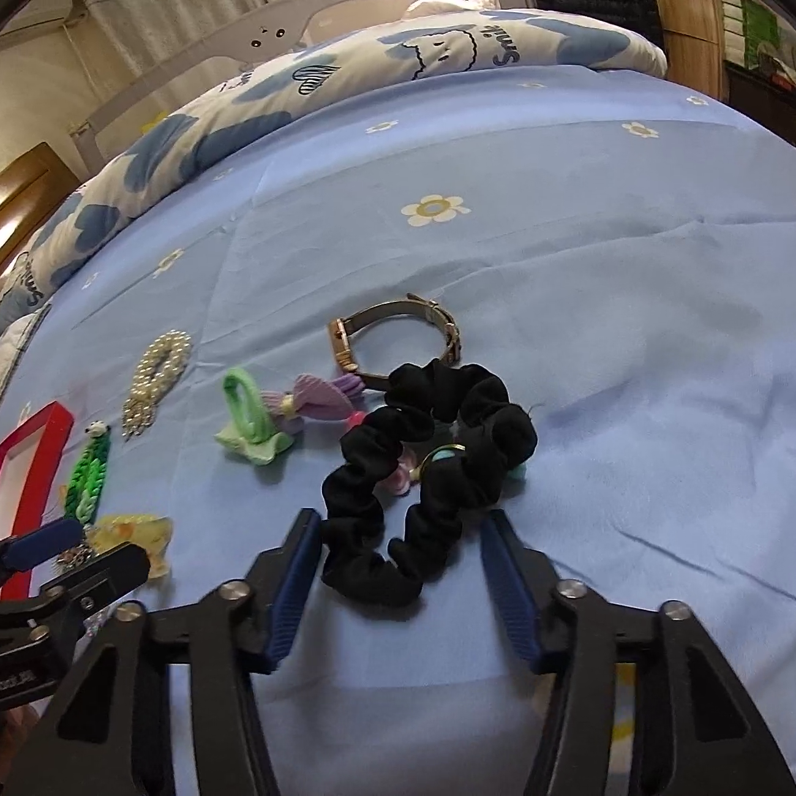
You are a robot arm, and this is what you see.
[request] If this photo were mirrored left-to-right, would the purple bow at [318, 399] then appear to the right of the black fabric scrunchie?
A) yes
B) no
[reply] A)
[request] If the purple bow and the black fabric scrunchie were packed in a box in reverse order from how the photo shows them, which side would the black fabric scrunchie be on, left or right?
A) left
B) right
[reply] A)
